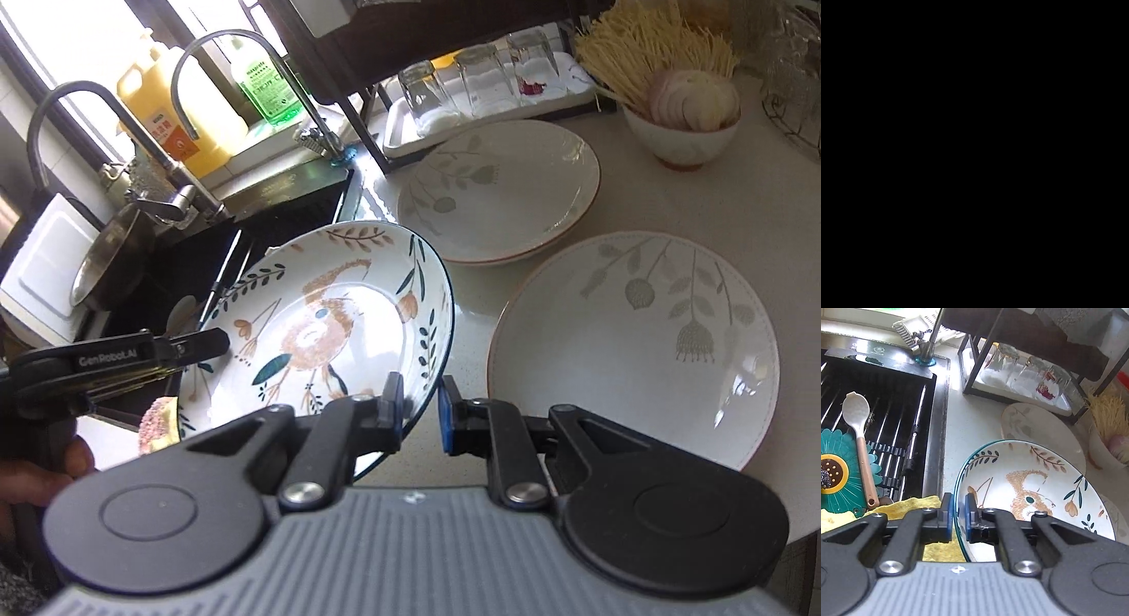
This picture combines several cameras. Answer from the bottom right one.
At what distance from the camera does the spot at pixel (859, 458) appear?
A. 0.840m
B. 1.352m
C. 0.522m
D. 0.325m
D
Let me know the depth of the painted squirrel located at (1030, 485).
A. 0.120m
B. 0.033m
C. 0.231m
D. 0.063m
C
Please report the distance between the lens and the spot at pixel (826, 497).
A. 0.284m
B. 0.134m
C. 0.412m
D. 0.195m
A
